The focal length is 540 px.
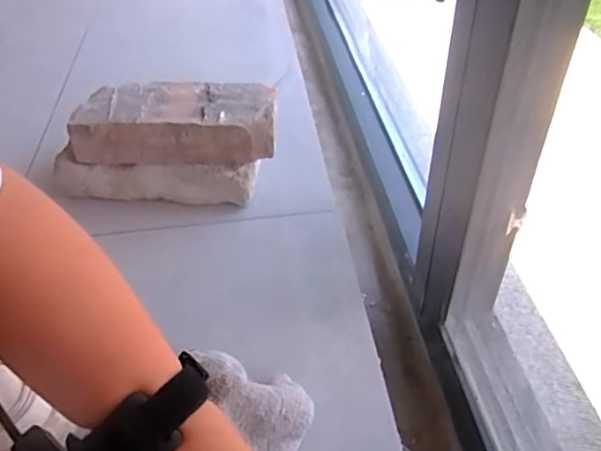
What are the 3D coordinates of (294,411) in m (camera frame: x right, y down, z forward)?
(-0.005, 0.152, 0.448)

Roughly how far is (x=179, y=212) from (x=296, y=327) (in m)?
0.230

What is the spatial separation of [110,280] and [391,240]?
1.912ft

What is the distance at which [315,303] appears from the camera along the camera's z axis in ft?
1.934

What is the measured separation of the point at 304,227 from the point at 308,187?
2.95 inches

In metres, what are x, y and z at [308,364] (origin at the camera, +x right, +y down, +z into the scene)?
(0.008, 0.134, 0.530)

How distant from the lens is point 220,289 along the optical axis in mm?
617

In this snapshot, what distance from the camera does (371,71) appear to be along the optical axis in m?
1.229

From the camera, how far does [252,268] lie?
2.094 ft

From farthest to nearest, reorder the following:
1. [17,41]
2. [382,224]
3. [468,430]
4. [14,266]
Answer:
1. [17,41]
2. [382,224]
3. [468,430]
4. [14,266]

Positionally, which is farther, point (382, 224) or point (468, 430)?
point (382, 224)

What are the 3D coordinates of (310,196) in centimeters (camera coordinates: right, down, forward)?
(1.3, -3.8, 70.6)

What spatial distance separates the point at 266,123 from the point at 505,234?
0.985ft

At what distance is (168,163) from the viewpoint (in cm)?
65.3

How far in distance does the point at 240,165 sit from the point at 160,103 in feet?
0.415

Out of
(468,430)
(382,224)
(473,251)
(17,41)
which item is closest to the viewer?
(473,251)

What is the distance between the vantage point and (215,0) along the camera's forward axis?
1246 millimetres

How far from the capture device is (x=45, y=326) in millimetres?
280

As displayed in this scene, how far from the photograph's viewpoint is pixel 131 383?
281 millimetres

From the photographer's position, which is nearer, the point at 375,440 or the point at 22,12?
the point at 375,440

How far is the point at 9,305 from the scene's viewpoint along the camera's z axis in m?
0.283

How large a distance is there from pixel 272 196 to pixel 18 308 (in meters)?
0.452
